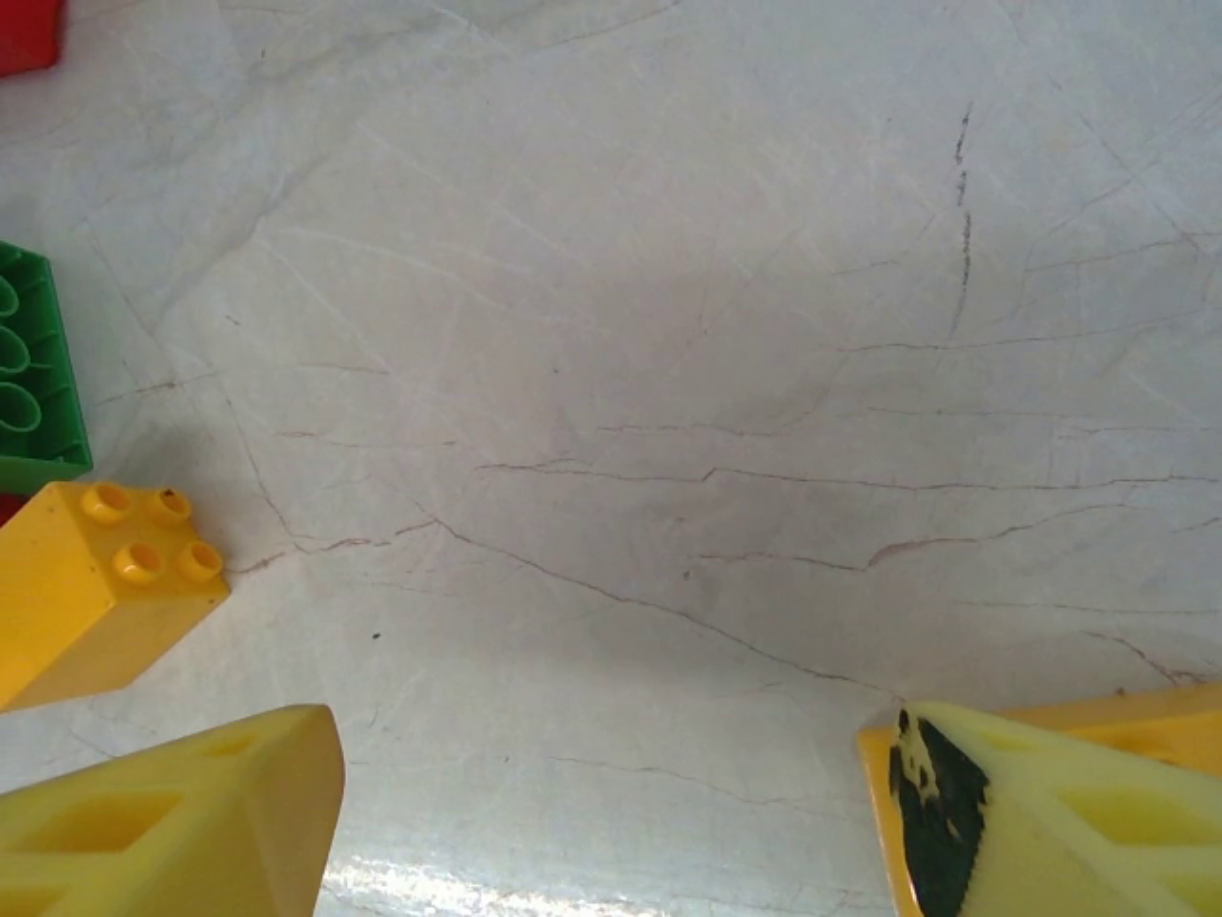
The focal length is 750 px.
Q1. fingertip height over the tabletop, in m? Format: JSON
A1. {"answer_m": 0.057}

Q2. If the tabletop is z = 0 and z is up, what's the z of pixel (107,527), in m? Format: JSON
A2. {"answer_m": 0.025}

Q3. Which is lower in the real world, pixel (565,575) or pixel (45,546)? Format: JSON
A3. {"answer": "pixel (565,575)"}

